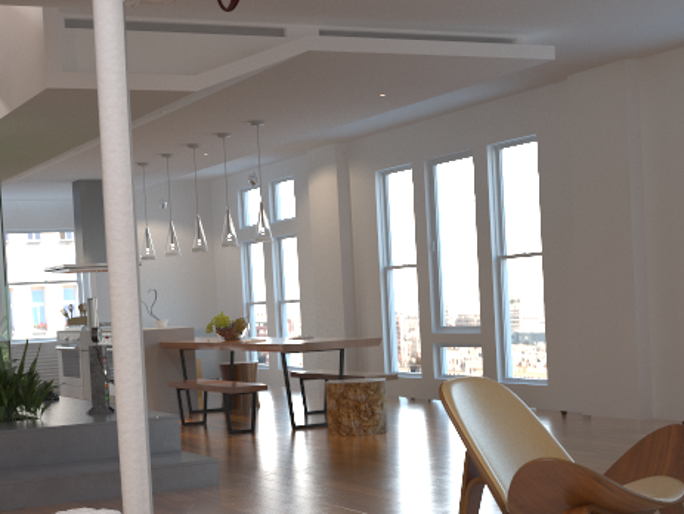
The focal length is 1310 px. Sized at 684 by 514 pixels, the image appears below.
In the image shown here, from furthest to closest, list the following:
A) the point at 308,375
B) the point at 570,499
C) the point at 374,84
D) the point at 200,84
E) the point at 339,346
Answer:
1. the point at 308,375
2. the point at 339,346
3. the point at 374,84
4. the point at 200,84
5. the point at 570,499

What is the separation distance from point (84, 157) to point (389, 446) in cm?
517

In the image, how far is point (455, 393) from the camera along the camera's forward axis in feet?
14.4

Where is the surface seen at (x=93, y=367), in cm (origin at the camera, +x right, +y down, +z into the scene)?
(-161, 71, 842)

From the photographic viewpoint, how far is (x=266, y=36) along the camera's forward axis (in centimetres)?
801

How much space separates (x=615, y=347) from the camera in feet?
33.4

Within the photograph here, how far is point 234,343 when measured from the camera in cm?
1107

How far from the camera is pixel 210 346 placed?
11.6 meters

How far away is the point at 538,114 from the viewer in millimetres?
11185

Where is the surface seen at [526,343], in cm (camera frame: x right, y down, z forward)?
(162, 76, 1153)

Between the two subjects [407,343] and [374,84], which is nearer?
[374,84]

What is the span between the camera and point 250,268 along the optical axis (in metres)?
16.9

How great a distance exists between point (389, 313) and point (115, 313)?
940 centimetres

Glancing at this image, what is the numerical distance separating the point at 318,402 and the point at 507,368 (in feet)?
7.34

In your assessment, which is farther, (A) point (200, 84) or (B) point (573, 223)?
(B) point (573, 223)

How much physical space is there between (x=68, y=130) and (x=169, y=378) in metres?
4.35

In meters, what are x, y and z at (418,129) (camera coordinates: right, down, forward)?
(0.74, -1.23, 12.90)

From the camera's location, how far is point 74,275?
1746cm

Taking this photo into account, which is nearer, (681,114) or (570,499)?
(570,499)

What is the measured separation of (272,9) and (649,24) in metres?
2.64

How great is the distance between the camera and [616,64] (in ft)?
33.1

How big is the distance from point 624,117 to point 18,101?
4620 mm

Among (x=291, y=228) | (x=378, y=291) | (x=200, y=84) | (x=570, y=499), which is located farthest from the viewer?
(x=291, y=228)
